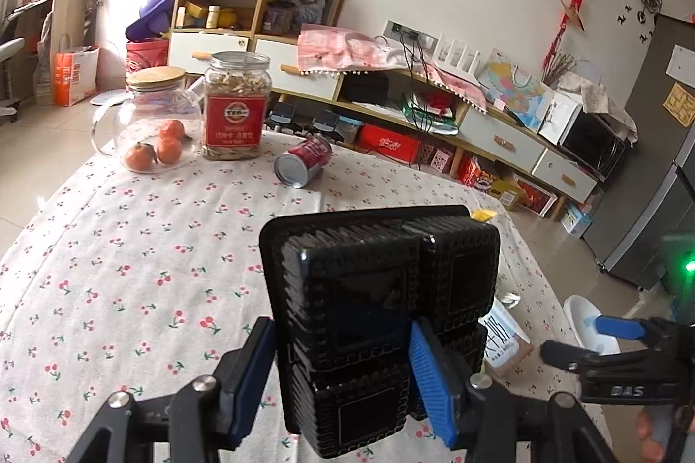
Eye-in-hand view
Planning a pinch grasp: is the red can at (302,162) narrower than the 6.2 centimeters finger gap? yes
